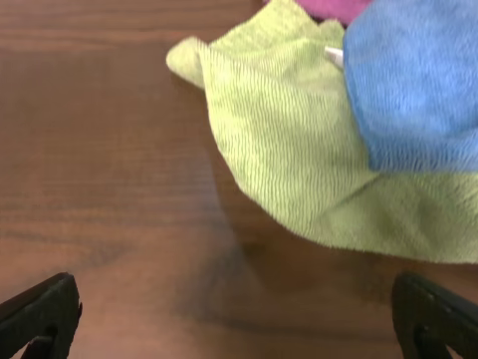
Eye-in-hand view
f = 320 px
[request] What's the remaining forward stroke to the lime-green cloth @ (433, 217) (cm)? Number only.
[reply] 7.1
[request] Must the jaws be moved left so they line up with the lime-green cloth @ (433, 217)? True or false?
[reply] false
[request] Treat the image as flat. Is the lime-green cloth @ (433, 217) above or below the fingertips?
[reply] above
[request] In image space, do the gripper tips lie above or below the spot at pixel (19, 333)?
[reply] above
